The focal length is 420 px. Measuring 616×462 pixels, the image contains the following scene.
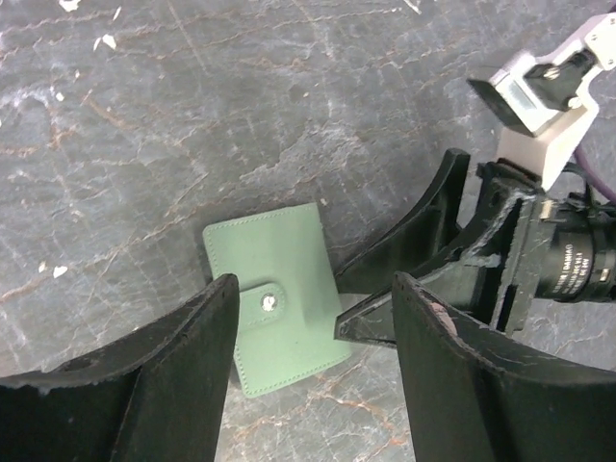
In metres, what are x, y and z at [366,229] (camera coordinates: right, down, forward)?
(0.043, -0.001, 0.304)

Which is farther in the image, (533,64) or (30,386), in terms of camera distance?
(533,64)

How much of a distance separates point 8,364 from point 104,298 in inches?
2.02

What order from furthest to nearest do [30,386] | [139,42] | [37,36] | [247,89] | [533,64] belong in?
[247,89]
[139,42]
[37,36]
[533,64]
[30,386]

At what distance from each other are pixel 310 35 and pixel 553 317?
1.123 ft

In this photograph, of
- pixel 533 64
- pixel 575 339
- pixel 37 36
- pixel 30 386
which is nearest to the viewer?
pixel 30 386

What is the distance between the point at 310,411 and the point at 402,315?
17.7cm

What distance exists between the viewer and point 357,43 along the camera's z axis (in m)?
0.311

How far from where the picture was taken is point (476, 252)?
201mm

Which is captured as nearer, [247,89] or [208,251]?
[208,251]

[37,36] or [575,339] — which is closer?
[37,36]

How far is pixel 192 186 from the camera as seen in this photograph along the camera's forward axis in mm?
250

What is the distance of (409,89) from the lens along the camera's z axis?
1.086ft

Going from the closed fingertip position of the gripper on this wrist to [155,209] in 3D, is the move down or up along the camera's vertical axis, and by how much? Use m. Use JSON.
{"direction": "up", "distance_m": 0.031}

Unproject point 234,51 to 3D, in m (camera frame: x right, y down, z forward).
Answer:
(-0.047, -0.115, 0.267)

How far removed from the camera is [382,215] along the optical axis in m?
0.312

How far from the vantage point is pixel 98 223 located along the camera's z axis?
227 mm

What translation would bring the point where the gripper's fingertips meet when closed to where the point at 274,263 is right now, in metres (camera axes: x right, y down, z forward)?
(-0.022, 0.000, 0.102)

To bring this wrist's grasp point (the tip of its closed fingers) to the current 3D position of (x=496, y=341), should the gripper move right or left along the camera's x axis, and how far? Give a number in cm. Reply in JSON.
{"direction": "right", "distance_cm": 3.7}

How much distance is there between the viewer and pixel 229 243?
9.58 inches

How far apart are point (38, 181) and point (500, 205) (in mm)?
229

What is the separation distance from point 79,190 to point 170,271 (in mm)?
65

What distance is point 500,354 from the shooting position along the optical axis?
7.7 cm

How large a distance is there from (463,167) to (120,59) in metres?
0.212

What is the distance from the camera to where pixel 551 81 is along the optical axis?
191mm

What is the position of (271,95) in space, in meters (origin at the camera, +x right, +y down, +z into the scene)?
(-0.024, -0.090, 0.277)

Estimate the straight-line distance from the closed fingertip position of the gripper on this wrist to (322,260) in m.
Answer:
0.119
